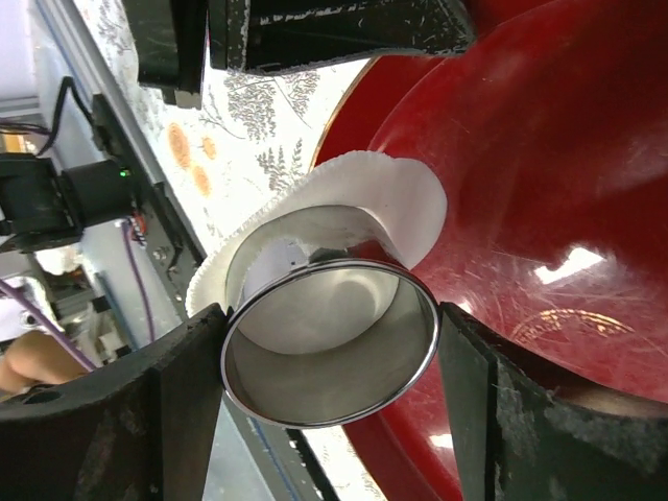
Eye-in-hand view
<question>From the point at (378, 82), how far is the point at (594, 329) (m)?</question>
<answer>0.125 metres</answer>
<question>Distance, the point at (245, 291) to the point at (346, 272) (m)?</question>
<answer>0.036 metres</answer>
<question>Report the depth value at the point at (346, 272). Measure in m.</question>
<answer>0.147 metres</answer>
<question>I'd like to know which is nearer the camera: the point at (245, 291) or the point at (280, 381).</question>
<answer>The point at (245, 291)</answer>
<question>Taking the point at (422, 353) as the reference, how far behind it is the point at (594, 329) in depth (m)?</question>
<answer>0.026 metres</answer>
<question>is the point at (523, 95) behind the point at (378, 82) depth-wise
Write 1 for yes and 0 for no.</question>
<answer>0</answer>
